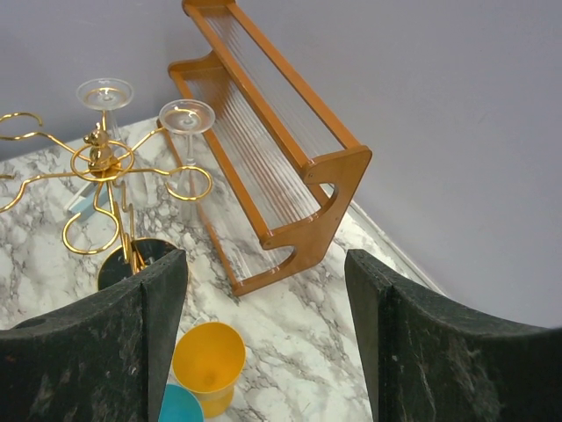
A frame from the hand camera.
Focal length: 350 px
What distance separates the spot at <522, 275> from the camera?
(a) 21.9 inches (b) 10.2 inches (c) 47.4 inches
Answer:
(a)
Which is nearer to the camera, would you say: the spot at <426, 151> or the spot at <451, 90>?
(a) the spot at <426, 151> (b) the spot at <451, 90>
Answer:
(b)
Give me the difference in range between the spot at <76, 167> and the spot at <250, 54>, the first being farther.
(a) 1.3 inches (b) 2.7 inches (c) 5.5 inches
Answer:
(c)
please estimate depth for the spot at <10, 170>
(a) 28.3 inches (b) 14.6 inches
Answer:
(a)
